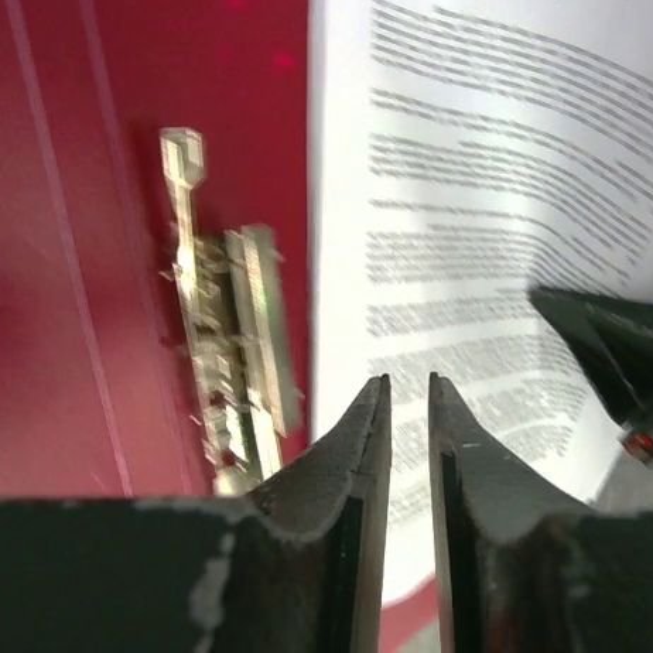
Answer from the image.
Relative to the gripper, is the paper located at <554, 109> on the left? No
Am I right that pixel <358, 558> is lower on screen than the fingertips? Yes
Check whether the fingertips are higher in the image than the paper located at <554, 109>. No
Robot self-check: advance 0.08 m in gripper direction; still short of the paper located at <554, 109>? Yes
